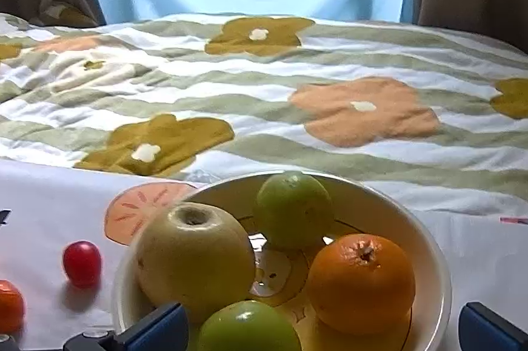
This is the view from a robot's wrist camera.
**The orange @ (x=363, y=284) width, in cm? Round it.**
For the orange @ (x=363, y=284), the width is 6cm.

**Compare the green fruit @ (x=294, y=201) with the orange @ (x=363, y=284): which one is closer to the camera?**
Between the orange @ (x=363, y=284) and the green fruit @ (x=294, y=201), the nearer to the camera turns out to be the orange.

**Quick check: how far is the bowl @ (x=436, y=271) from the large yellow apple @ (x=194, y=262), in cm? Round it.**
From the bowl @ (x=436, y=271) to the large yellow apple @ (x=194, y=262) it is 14cm.

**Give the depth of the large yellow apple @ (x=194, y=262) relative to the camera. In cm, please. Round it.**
The large yellow apple @ (x=194, y=262) lies at roughly 24cm from the camera.

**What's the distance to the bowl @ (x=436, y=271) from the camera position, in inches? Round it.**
The estimated depth of the bowl @ (x=436, y=271) from the camera is 10in.

